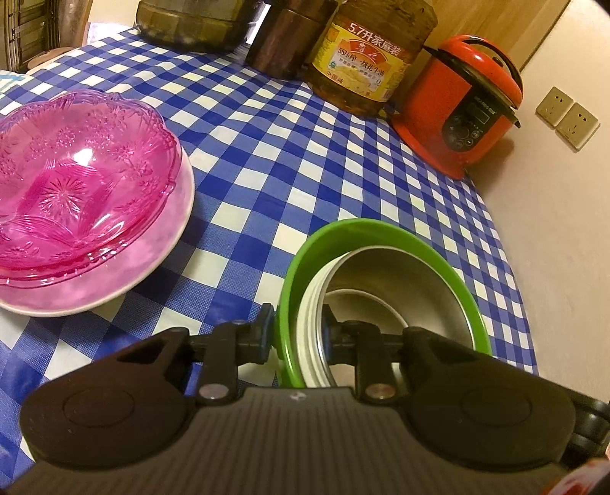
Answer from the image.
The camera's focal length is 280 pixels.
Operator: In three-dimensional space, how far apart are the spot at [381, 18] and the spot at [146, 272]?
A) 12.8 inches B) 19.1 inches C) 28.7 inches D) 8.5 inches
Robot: B)
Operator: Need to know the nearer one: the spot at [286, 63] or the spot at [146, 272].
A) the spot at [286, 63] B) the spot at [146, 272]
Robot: B)
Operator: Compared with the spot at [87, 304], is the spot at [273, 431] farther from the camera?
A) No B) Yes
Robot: A)
